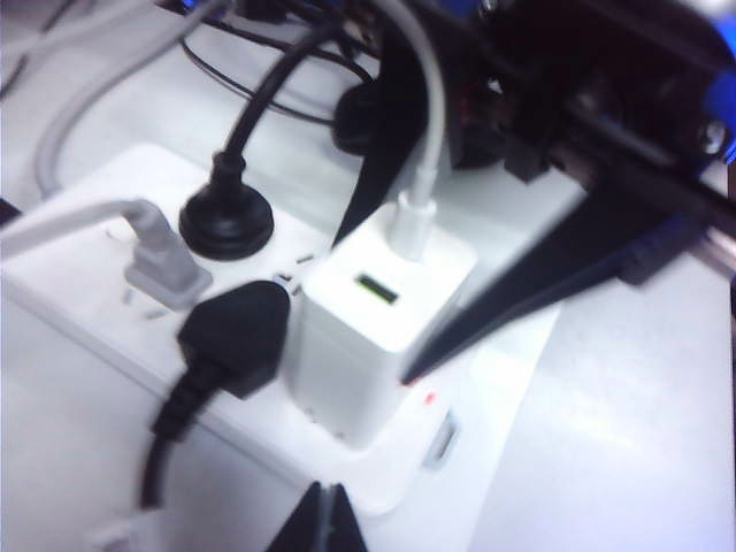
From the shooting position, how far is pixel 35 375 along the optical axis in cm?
20.3

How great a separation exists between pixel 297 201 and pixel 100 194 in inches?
3.76

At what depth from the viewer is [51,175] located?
264mm

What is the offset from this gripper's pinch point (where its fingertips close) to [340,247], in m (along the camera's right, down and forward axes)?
(-0.002, -0.047, 0.059)

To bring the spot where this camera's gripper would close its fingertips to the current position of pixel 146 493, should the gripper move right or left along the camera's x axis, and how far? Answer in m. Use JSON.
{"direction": "left", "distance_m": 0.069}

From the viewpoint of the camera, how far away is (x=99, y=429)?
7.64 inches

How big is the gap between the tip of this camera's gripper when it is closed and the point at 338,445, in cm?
10.1

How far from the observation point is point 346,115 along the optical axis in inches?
12.39

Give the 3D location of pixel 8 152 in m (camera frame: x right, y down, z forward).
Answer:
(-0.190, -0.064, 0.269)

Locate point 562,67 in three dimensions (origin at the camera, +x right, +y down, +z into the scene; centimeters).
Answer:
(4.9, -5.6, 14.0)

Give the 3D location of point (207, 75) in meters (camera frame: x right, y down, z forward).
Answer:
(-0.110, -0.131, 0.340)

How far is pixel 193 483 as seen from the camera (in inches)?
7.41

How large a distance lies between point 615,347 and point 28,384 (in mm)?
283

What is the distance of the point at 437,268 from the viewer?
15.5cm

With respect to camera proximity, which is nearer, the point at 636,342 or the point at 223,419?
the point at 223,419

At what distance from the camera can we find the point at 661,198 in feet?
0.451

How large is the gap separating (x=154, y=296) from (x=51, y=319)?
43 millimetres

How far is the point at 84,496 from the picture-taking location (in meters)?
0.179

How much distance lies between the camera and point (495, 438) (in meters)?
0.219

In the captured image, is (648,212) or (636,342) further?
(636,342)

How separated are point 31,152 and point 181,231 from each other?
112 millimetres

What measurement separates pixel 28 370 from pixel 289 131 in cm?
19.2

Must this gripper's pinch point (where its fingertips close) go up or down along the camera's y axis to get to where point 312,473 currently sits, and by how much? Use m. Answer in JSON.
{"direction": "down", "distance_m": 0.032}

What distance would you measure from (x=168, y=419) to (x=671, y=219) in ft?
0.532

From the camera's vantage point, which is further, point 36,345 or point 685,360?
point 685,360

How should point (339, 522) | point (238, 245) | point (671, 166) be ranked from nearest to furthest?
point (339, 522) < point (671, 166) < point (238, 245)

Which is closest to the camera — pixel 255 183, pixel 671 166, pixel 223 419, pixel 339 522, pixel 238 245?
pixel 339 522
